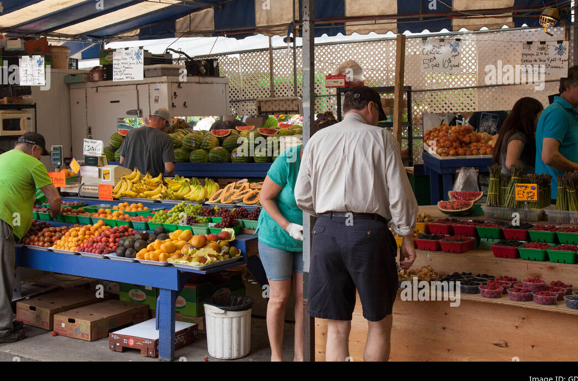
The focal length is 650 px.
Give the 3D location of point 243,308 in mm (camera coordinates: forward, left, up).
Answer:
(4910, 348, -895)

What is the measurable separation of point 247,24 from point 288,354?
7.25 metres

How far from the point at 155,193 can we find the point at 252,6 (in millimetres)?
5330

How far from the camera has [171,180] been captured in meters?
6.88

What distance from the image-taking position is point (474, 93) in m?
11.3

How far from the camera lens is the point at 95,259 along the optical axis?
516cm

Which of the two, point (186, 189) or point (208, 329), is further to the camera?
point (186, 189)

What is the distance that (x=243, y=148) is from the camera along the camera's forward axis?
828 cm

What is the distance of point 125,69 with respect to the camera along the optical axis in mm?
6159

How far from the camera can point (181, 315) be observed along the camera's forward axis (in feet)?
18.7

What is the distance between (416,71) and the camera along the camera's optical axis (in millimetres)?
11723

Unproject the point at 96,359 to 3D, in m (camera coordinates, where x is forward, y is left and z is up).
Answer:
(4.99, 1.49, -1.31)

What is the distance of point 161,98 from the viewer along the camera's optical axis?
10.2 metres

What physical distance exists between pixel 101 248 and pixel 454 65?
159 inches

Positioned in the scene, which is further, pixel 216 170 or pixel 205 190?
pixel 216 170

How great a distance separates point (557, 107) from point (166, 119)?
441 cm

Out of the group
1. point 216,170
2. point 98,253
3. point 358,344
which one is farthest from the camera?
point 216,170

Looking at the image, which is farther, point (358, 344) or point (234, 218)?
point (234, 218)

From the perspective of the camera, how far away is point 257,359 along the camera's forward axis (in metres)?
4.94

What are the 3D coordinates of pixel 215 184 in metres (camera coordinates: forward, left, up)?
(6.69, 0.76, 0.06)

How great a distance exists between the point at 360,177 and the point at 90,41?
10.6 metres

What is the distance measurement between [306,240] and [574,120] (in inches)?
104

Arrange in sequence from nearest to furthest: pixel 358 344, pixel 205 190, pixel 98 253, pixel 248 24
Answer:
1. pixel 358 344
2. pixel 98 253
3. pixel 205 190
4. pixel 248 24
